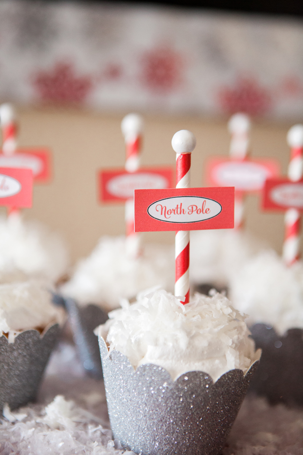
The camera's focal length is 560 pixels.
Prompt: How long is the red rectangular sign near (183, 209) at its longest point? Reply in plain English.
Response: Approximately 4.3 cm.

Prompt: Compute the norm of the vector from the red rectangular sign near (183, 209) to the red and white striped paper straw near (182, 181). Reply in plain English.
Response: Around 1.3 cm, point to point.

Prompt: Please tell me the depth of the red and white striped paper straw near (182, 181) as seen from the camera. Reply in plain English.
Response: 24.5 cm or so.

Prompt: How far into the scene is the silver glitter cupcake wrapper near (86, 334), counting from the camera? Reply in plain English.
Response: 30.3 cm, roughly.

Prompt: Which is the more distant of the red rectangular sign near (183, 209) and the cupcake near (111, 288)? Reply in plain English.
Response: the cupcake

